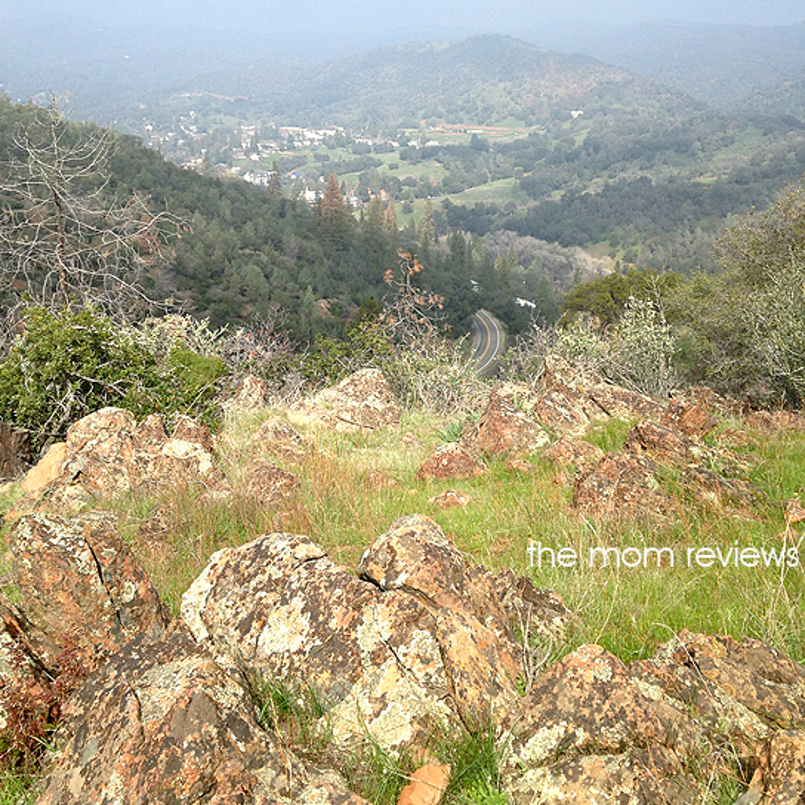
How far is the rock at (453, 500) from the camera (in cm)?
488.7
